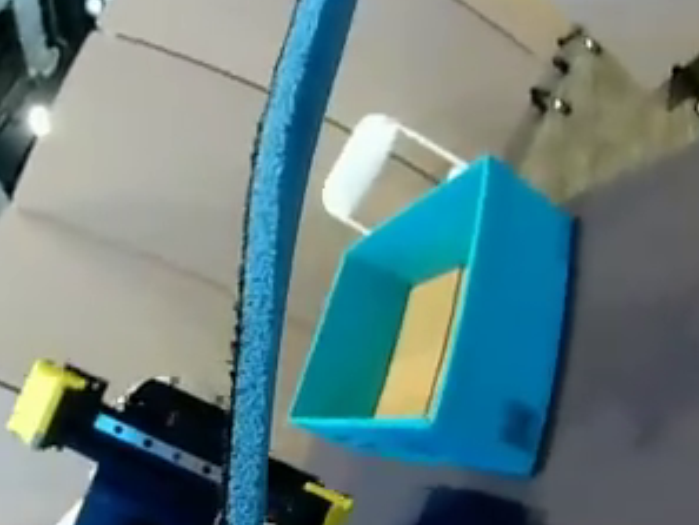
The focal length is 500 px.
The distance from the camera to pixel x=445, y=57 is 2.07 metres.
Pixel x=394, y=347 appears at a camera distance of 0.82 metres.
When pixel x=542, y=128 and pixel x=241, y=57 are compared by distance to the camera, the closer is pixel x=241, y=57.
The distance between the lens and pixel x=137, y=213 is 1.80 metres.
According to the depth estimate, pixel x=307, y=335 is 1.99 metres from the camera.
